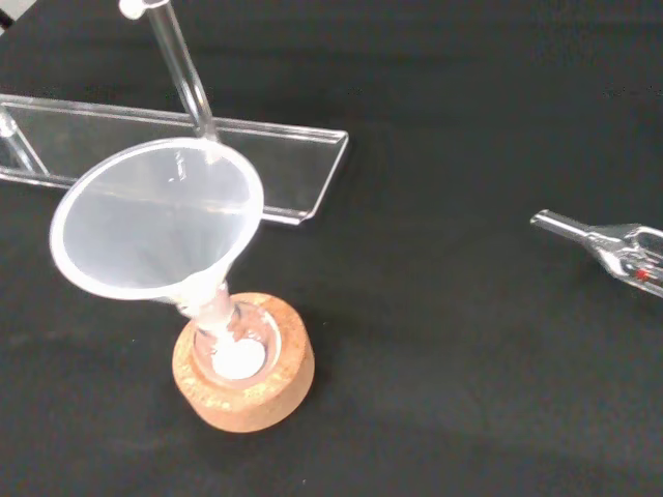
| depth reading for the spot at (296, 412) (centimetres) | 37.0 |
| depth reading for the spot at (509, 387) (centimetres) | 36.3 |
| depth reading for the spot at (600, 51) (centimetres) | 54.9 |
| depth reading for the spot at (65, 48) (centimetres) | 67.2 |
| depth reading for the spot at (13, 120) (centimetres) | 59.7 |
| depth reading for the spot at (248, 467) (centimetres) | 35.3 |
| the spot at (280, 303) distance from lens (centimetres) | 38.4 |
